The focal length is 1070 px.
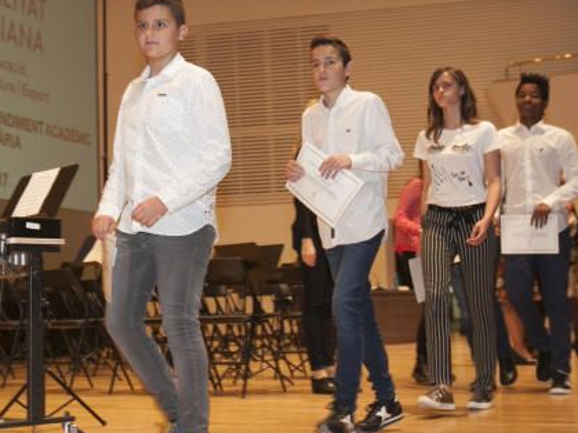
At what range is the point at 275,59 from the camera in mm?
14499

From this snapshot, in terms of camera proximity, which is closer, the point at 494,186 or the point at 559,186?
the point at 494,186

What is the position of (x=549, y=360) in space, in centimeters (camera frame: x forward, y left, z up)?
(551, -127, -70)

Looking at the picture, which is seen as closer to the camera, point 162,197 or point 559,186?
point 162,197

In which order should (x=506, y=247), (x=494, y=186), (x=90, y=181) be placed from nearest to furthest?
(x=494, y=186) → (x=506, y=247) → (x=90, y=181)

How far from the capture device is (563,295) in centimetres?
537

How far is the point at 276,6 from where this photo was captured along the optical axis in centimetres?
1456

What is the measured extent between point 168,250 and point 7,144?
24.4ft

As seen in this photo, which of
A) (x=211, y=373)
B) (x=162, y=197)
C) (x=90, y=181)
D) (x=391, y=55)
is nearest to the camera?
(x=162, y=197)

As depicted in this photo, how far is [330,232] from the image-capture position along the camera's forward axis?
12.5 feet

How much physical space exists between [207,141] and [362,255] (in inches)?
35.6

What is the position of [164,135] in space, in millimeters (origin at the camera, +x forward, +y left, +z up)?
(3028, 352, 229)

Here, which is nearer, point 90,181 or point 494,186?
point 494,186

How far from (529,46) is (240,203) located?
4.25 meters

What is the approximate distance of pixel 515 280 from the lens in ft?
17.8

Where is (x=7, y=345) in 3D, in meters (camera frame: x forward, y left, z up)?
(10.08, 2.67, -1.23)

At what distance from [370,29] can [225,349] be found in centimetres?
805

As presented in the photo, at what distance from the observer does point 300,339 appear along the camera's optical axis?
9.27m

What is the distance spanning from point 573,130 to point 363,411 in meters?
9.49

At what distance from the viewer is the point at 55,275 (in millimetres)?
7310

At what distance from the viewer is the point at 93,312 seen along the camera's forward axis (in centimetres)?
796

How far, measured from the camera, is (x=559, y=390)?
5.19m

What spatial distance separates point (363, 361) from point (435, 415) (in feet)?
1.99
